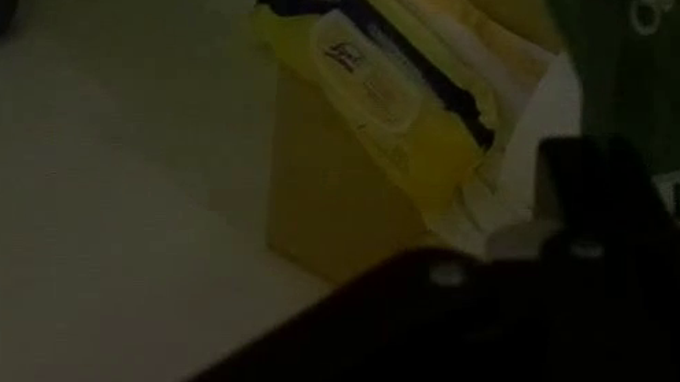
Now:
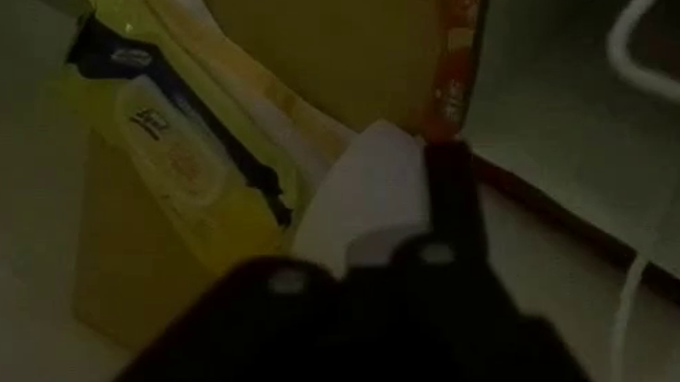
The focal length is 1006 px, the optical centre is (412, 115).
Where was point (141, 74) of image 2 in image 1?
[334, 8]
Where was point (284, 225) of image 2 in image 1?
[484, 146]
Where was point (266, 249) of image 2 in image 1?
[465, 171]
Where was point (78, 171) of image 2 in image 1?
[254, 113]
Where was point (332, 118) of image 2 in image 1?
[525, 39]
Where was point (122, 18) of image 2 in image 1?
out of view
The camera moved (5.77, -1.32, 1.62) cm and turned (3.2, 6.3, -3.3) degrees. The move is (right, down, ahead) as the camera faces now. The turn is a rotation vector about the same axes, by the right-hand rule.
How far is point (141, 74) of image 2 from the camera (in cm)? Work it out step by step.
Same point in image 1: (334, 8)
Lens distortion: small
With the camera's turn undone = (334, 8) rotated by (-3.2, -6.3, 3.3) degrees = (227, 56)
Shift in x = 227 − 141 = 86 px
Pixels from centre = 227 − 412 = -185 px
Depth = (focal length × move right − pixels from centre × move ahead) ÷ shift = (1006 × 5.77 − (-185) × 1.62) ÷ 86 = (5804.62 − (-299.7)) ÷ 86 = 6104.32 ÷ 86 = 71.0 cm
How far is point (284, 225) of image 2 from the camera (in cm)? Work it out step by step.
Same point in image 1: (484, 146)
Lens distortion: small
With the camera's turn undone = (484, 146) rotated by (-3.2, -6.3, 3.3) degrees = (370, 203)
Shift in x = 370 − 284 = 86 px
Pixels from centre = 370 − 412 = -42 px
Depth = (focal length × move right − pixels from centre × move ahead) ÷ shift = (1006 × 5.77 − (-42) × 1.62) ÷ 86 = (5804.62 − (-68.04)) ÷ 86 = 5872.66 ÷ 86 = 68.3 cm
